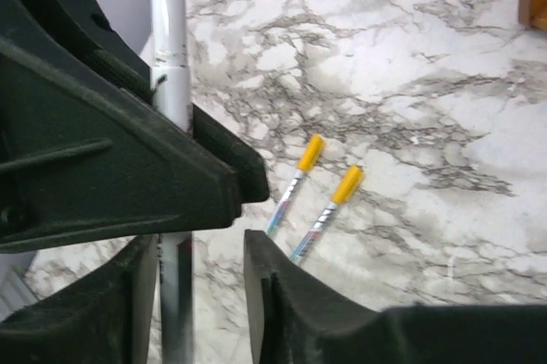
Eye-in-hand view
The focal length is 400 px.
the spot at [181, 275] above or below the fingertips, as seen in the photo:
below
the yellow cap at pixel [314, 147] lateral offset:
right by 11cm
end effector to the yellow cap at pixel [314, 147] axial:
22cm
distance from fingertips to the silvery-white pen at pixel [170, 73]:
7cm
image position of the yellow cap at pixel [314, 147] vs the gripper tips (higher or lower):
higher
